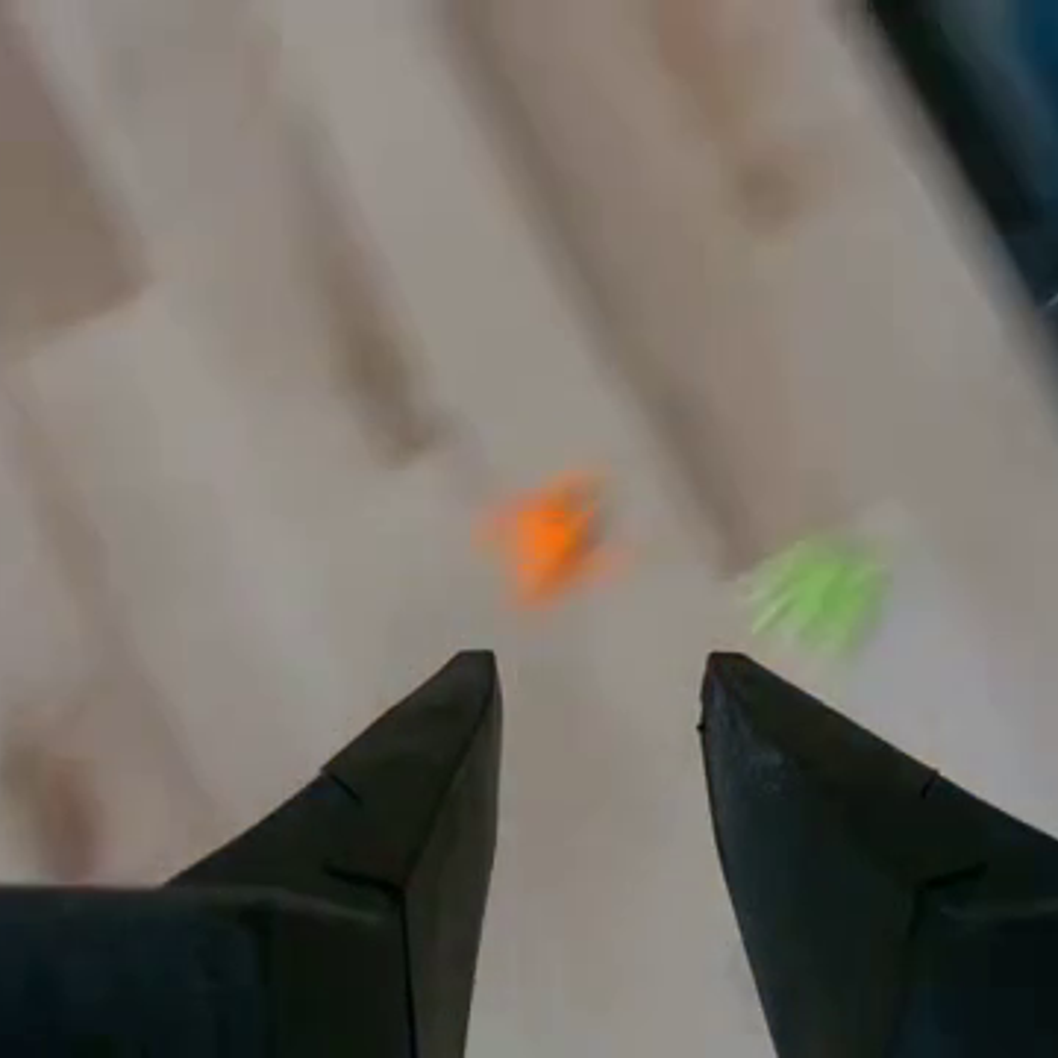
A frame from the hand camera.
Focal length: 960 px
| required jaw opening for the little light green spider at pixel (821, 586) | 2.9 cm |
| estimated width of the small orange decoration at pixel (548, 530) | 2.3 cm |
